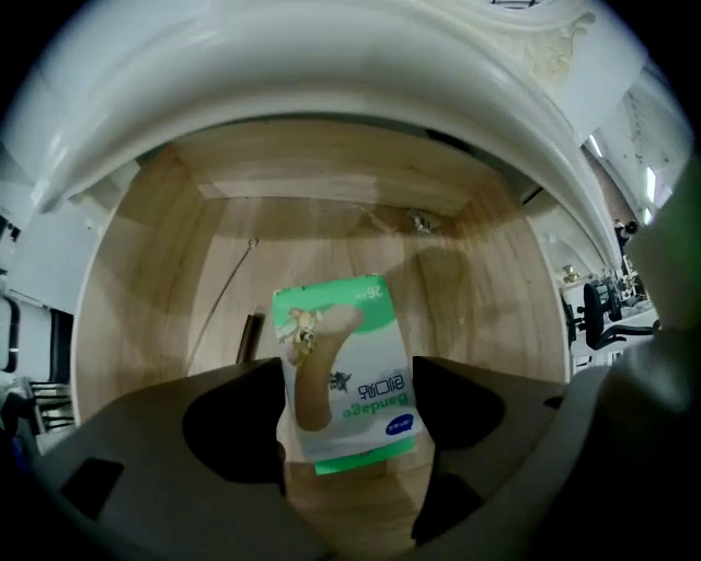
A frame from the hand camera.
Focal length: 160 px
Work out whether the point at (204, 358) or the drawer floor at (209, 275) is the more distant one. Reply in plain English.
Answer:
Of the point at (204, 358) and the drawer floor at (209, 275), the more distant from the viewpoint is the drawer floor at (209, 275).
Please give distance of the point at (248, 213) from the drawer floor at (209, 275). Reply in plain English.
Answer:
The distance separating the point at (248, 213) and the drawer floor at (209, 275) is roughly 9.4 centimeters.
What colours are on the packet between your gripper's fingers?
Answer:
The packet is mainly green and white.
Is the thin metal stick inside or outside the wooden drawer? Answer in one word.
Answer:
Inside
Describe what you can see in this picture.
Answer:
My gripper is around a packet of bandages in an open wooden drawer that also holds a thin metal stick and a short dark rod, with white furniture around it and a black office chair in the background.
